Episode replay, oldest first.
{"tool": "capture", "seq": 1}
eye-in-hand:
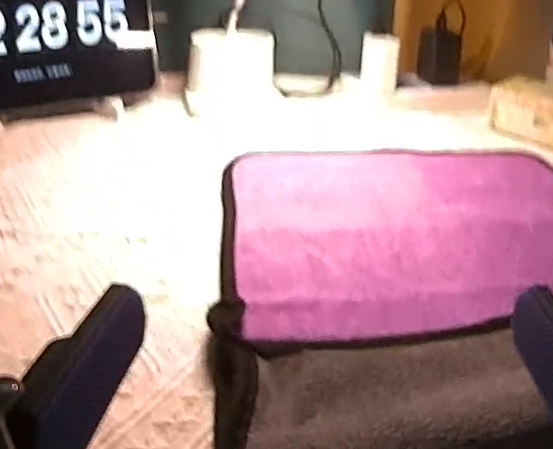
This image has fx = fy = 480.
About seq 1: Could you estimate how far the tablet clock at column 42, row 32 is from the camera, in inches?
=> 16.6 inches
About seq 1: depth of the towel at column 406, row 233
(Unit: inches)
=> 12.1 inches
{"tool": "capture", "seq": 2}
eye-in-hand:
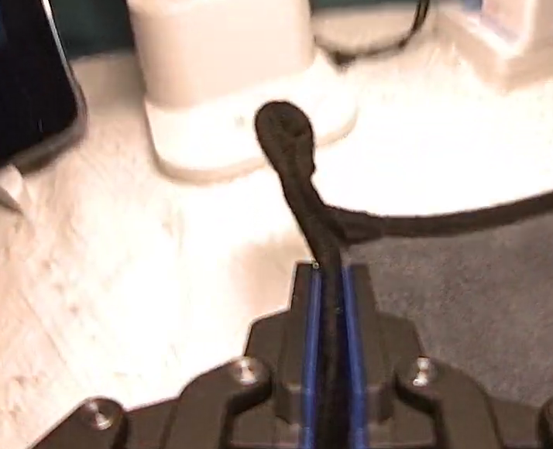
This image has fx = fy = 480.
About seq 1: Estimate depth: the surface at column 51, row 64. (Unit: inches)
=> 17.0 inches
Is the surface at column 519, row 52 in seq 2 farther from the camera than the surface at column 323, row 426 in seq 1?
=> yes
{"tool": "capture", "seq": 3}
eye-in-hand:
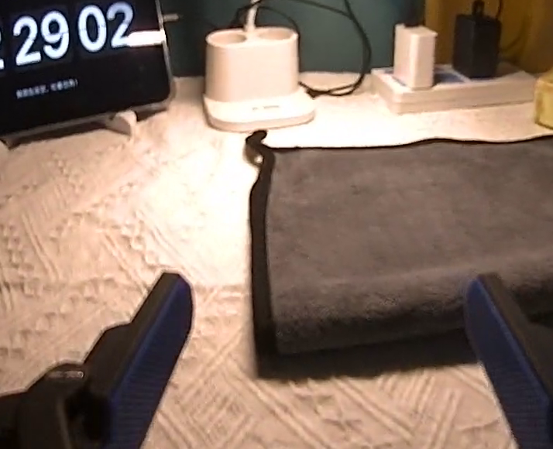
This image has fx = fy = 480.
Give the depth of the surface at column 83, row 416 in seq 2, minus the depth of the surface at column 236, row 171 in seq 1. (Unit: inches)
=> -11.9 inches
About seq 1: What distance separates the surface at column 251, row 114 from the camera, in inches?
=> 18.9 inches
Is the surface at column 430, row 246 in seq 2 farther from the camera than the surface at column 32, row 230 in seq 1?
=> no
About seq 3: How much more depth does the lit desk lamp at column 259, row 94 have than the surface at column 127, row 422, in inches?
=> 14.7 inches
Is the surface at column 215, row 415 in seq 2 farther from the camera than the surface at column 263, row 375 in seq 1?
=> no
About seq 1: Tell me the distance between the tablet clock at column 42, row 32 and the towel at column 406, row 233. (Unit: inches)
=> 15.9 inches
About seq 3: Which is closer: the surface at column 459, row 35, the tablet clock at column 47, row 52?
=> the tablet clock at column 47, row 52
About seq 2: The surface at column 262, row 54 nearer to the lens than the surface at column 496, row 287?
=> no
